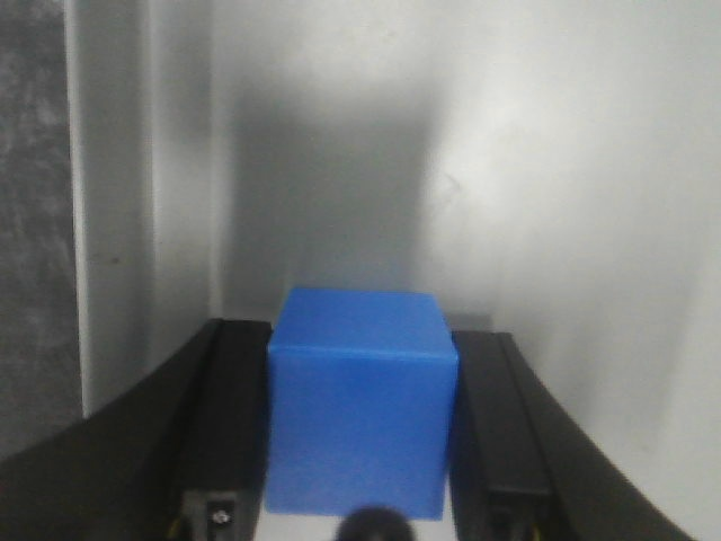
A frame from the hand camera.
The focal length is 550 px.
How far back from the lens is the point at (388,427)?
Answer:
Around 4.1 inches.
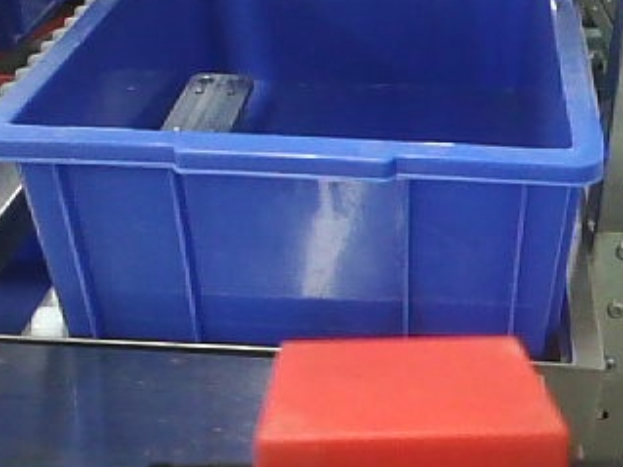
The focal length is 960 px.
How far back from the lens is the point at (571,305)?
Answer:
Around 24.7 inches.
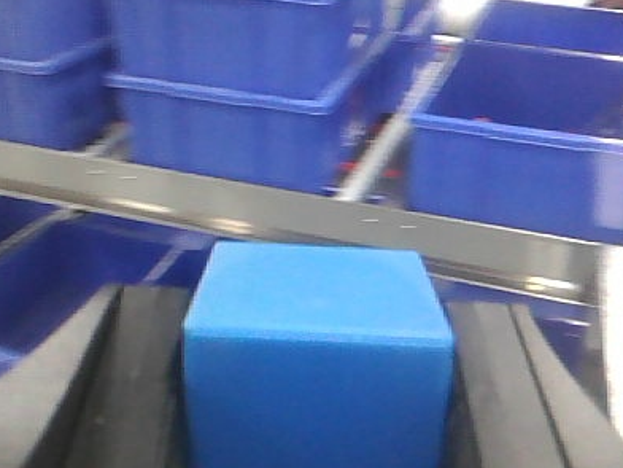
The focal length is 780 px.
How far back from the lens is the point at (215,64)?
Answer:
Around 44.5 inches.
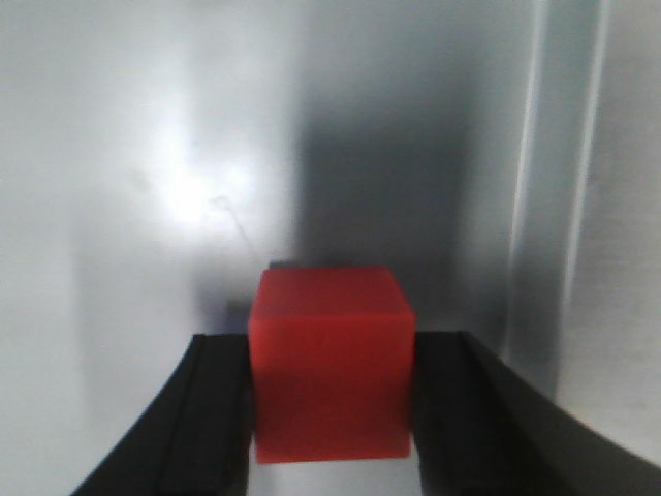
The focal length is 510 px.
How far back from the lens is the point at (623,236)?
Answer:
Around 5.7 inches.
